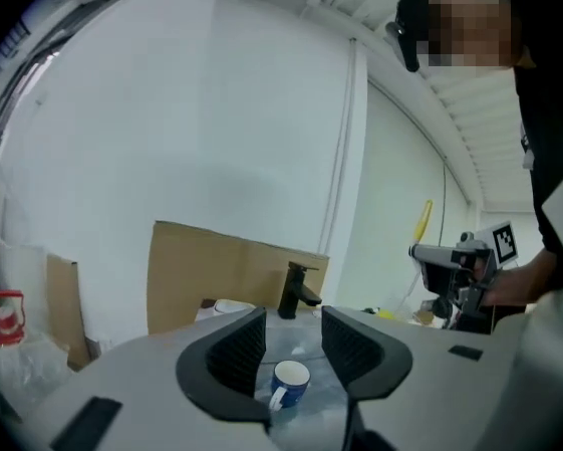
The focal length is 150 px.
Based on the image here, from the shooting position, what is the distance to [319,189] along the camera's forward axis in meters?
0.594

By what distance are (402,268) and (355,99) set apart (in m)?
1.328

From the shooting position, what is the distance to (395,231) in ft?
3.309

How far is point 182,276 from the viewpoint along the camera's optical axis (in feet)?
1.413

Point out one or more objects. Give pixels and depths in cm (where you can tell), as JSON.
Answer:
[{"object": "cup", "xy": [289, 382]}, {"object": "black tap", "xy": [294, 290], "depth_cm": 39.1}]

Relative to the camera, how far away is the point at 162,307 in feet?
1.327

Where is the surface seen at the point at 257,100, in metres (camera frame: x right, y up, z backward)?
(-0.105, 0.509, -0.520)

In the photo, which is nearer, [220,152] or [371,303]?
[220,152]

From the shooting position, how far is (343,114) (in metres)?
0.641

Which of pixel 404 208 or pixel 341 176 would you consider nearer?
pixel 341 176

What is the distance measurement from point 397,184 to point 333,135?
0.807 meters

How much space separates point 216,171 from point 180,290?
1.365ft

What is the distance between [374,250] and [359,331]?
1.074 meters

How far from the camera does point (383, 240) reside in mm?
962

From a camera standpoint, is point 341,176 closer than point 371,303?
Yes

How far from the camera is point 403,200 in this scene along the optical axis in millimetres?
1038

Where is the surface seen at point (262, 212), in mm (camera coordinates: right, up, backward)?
(-67, 46, -529)

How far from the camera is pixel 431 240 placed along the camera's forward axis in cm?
123.4
